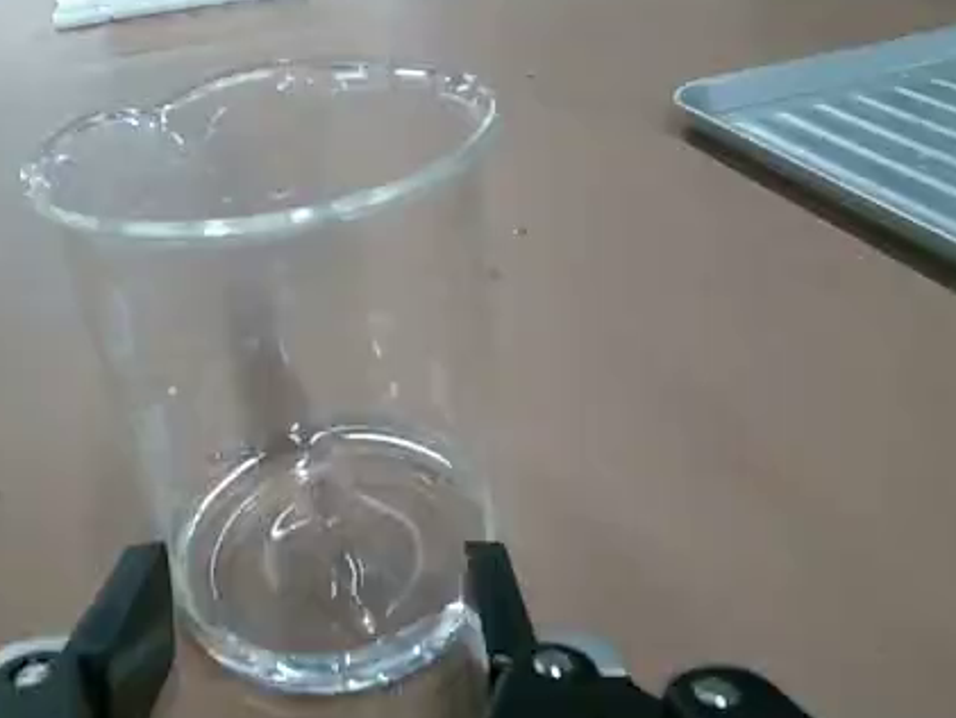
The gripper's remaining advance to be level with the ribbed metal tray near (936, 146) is 0.184 m.
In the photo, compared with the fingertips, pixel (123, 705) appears lower.
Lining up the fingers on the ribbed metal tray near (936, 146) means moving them 0.221 m right and 0.078 m up.
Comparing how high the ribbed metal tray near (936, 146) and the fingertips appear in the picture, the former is higher.
